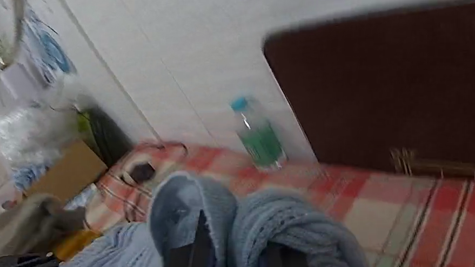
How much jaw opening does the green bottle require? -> 6.5 centimetres
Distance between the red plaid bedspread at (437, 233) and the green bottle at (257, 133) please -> 36.8 centimetres
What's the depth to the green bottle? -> 61.5 centimetres
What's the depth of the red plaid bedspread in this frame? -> 33.4 centimetres
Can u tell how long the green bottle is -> 15.5 centimetres
